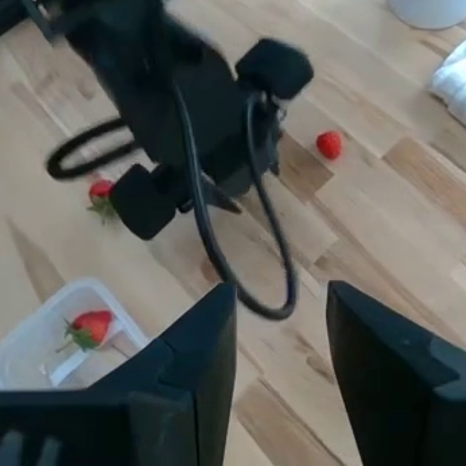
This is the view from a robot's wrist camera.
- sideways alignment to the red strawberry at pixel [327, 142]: right: 69 mm
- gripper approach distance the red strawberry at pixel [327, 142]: 339 mm
